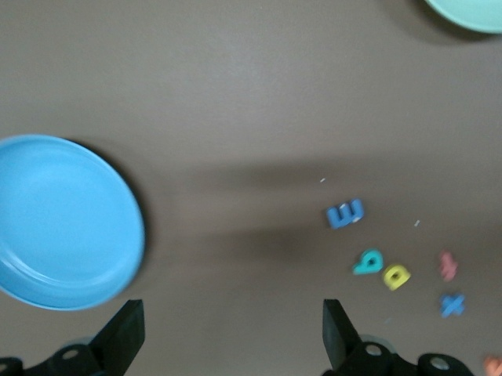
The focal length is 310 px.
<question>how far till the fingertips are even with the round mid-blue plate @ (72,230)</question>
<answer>About 18.0 cm.</answer>
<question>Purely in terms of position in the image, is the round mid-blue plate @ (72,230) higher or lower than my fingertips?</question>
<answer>Higher.</answer>
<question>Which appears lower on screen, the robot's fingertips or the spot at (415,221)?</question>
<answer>The robot's fingertips.</answer>
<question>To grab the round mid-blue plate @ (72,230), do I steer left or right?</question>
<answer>Left.</answer>
